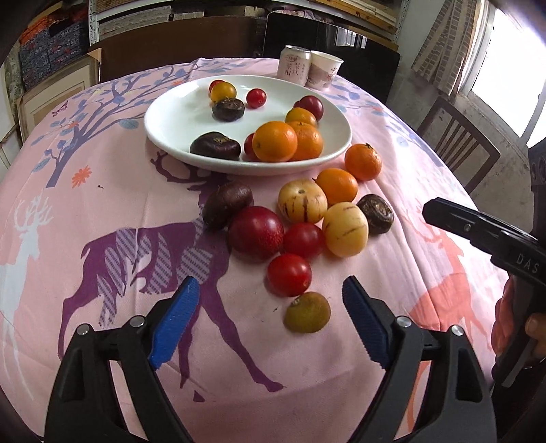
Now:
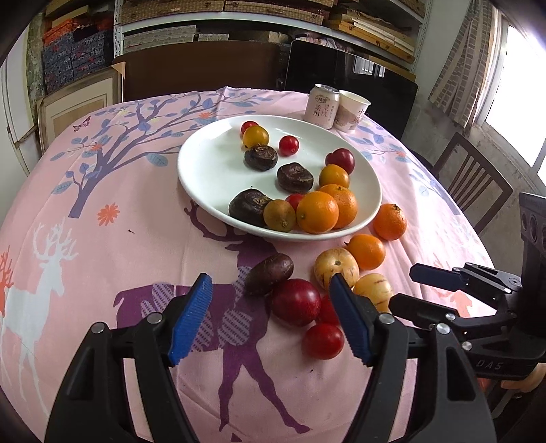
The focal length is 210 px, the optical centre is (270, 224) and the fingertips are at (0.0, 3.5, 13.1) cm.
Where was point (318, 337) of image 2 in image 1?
[283, 271]
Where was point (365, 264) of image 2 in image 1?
[334, 197]
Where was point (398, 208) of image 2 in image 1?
[370, 146]
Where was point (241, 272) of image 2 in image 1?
[201, 208]
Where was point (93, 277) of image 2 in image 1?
[65, 235]
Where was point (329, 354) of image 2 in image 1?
[295, 290]
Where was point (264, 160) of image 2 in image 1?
[230, 110]
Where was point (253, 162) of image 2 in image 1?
[218, 112]
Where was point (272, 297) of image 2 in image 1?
[229, 228]
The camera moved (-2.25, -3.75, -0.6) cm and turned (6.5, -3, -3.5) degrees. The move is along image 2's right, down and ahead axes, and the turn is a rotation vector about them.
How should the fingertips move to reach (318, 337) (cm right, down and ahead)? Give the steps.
In image 1: (283, 271)
Lens distortion: too large to triangulate
Estimated depth ~ 13.1 cm
Right of the camera ~ 3.4 cm
Down from the camera ~ 8.0 cm
From the fingertips = (right, down, depth) - fingertips = (3.4, 8.0, 13.1) - (0.0, 3.5, 13.1) = (3.4, 4.5, 0.0) cm
Would closing now pinch that exact spot? no
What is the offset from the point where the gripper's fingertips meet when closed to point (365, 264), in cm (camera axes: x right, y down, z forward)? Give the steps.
In image 1: (334, 197)
Lens distortion: too large to triangulate
Estimated depth ~ 18.6 cm
Right of the camera ~ 9.2 cm
Down from the camera ~ 3.9 cm
From the fingertips = (right, down, depth) - fingertips = (9.2, 3.9, 18.6) - (0.0, 3.5, 13.1) = (9.2, 0.4, 5.5) cm
Would closing now pinch that exact spot? no
